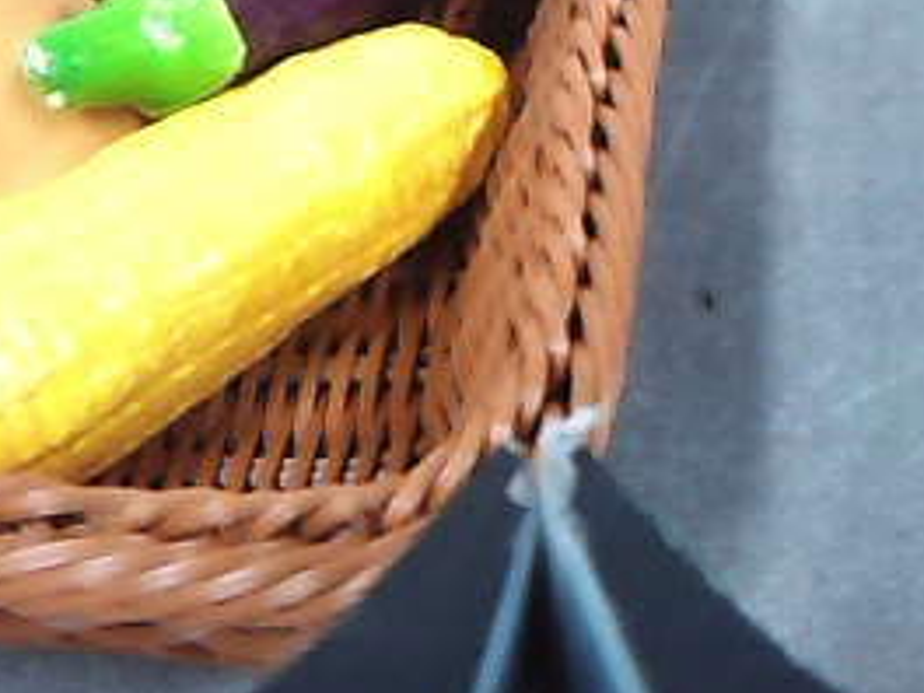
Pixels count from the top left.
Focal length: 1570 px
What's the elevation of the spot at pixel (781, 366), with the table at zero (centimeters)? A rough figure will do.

0 cm

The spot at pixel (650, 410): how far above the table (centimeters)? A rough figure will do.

0 cm

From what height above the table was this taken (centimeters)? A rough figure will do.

21 cm

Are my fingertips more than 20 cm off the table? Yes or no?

no

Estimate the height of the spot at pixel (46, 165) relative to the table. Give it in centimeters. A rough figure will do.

5 cm

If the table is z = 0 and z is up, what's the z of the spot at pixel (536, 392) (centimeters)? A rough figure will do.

7 cm

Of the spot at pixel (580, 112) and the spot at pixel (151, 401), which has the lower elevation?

the spot at pixel (151, 401)

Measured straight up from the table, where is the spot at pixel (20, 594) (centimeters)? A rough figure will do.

6 cm

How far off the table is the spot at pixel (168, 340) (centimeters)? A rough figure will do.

4 cm

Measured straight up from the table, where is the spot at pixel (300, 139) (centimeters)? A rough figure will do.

5 cm

